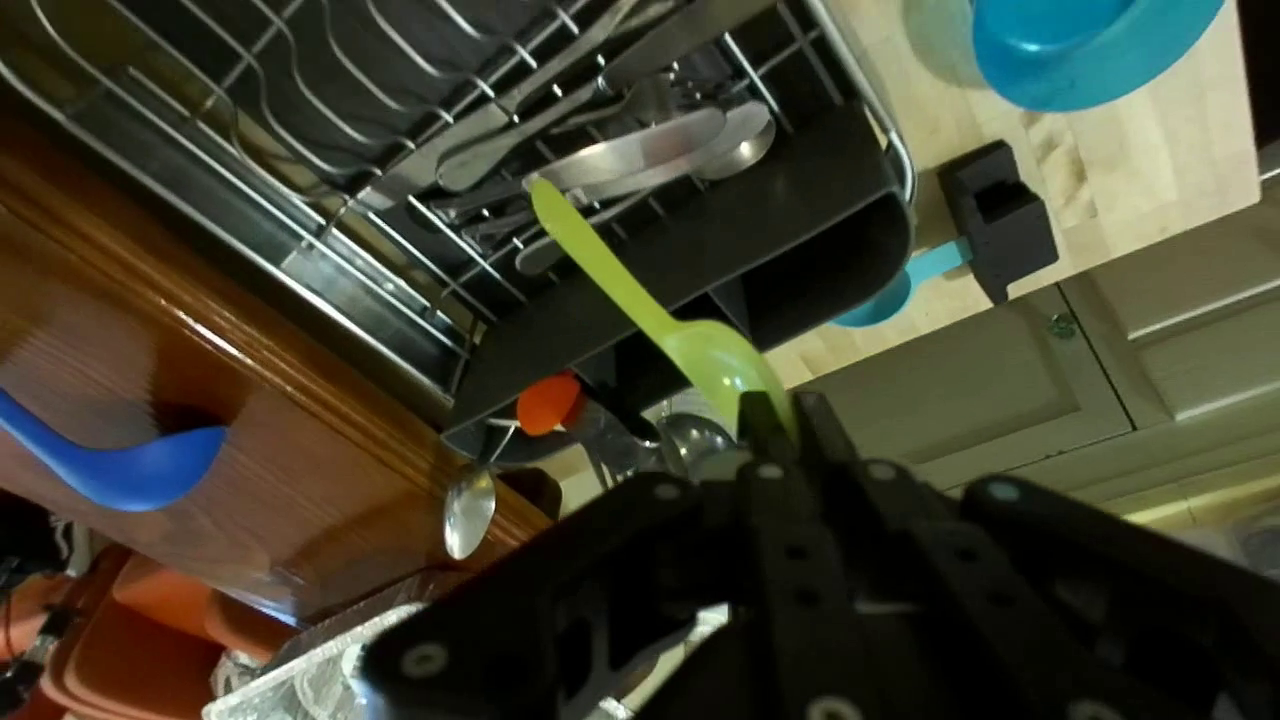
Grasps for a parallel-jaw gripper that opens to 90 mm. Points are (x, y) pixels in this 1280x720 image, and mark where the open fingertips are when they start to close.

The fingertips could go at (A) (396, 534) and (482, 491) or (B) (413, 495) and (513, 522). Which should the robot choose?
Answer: B

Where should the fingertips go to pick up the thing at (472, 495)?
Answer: [[436, 523], [525, 476]]

